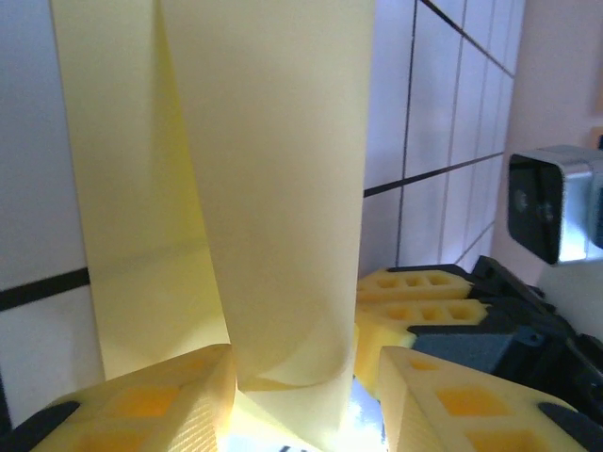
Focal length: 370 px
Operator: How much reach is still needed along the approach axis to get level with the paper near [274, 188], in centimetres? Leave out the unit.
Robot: 0.9
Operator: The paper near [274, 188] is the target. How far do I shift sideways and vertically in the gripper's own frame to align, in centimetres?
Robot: 0.7 to the left / 4.4 up
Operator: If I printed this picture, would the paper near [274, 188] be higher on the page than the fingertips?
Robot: yes
